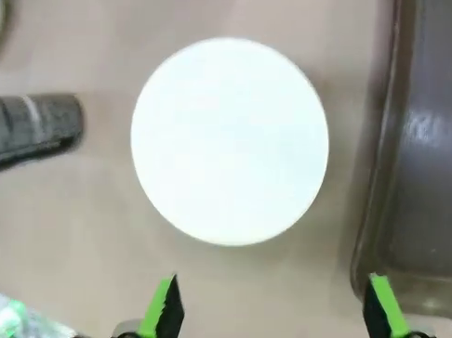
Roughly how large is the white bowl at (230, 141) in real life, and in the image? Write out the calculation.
True size ≈ 11.4 cm
Edges: (229, 38), (229, 245)
Size in the image = 245 - 38 = 207 px
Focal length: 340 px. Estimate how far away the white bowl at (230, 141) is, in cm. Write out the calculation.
Distance = focal length · true size / size in the image = 340 · 11.4 / 207 = 18.7 cm
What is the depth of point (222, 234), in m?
0.19
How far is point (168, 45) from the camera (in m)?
0.22
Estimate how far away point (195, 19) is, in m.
0.21
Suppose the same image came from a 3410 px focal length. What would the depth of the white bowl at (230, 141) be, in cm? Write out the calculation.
Distance = focal length · true size / size in the image = 3410 · 11.4 / 207 = 187.8 cm
